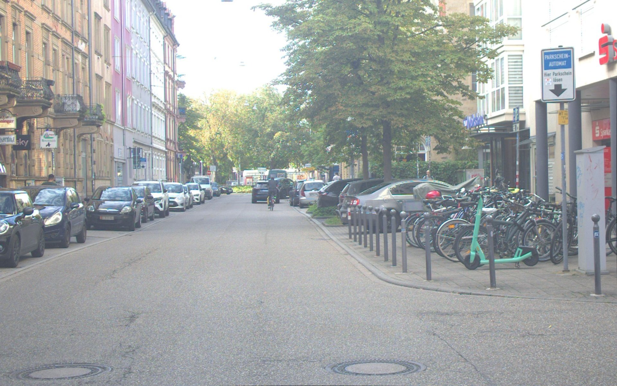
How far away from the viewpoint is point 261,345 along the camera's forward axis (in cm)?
981

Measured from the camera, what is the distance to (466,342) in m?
9.97

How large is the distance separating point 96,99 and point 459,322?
1927 inches

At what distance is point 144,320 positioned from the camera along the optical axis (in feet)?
39.3

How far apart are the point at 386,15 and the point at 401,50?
120 centimetres

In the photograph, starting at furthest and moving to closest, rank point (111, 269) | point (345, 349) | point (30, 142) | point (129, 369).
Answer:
point (30, 142)
point (111, 269)
point (345, 349)
point (129, 369)

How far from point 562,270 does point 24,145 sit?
27.9 metres

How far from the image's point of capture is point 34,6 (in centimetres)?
4288

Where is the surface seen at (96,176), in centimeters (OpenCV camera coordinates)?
(-1120, -68, 5860)

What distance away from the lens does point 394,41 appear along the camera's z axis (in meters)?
36.8

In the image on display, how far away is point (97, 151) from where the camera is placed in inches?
2307

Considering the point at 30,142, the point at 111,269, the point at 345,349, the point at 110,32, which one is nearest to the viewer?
the point at 345,349

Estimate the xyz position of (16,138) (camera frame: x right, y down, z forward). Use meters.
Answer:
(-9.78, -1.68, 37.10)

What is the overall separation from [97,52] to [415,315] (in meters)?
48.0

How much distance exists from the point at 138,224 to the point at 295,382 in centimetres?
2886

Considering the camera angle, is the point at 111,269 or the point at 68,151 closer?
the point at 111,269

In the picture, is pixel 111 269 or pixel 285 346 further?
pixel 111 269

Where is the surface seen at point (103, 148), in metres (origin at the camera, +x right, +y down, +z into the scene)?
(-10.90, -2.17, 59.17)

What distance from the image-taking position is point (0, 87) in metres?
35.2

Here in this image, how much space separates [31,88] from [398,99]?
46.8 feet

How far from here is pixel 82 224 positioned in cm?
2649

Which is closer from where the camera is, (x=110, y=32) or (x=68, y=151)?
(x=68, y=151)

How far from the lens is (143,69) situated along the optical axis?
79.1 metres
